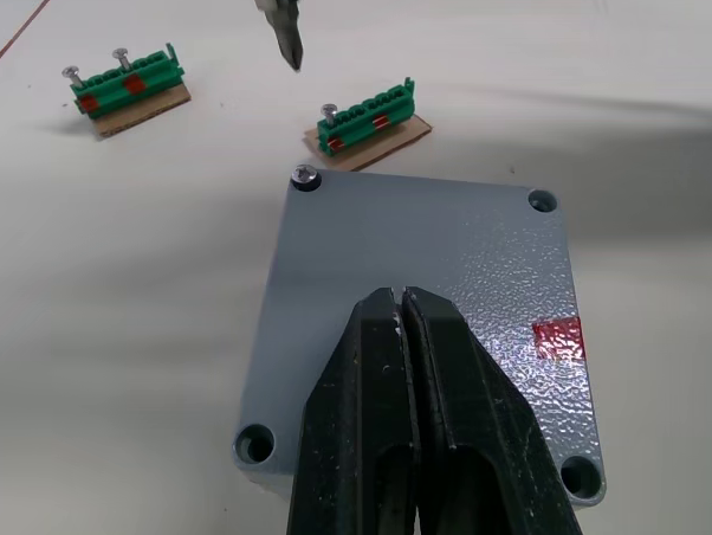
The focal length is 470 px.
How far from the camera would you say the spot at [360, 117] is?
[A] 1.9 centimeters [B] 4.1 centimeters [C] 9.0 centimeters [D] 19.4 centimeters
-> D
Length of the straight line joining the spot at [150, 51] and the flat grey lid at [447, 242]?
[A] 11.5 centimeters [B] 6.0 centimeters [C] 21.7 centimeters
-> C
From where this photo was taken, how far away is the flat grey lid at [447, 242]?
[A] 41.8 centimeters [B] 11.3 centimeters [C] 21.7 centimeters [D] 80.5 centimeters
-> B
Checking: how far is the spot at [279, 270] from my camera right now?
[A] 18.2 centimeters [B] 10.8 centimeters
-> B
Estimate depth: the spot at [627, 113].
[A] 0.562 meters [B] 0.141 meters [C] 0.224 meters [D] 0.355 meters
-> C
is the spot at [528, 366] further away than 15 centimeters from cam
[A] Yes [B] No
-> B
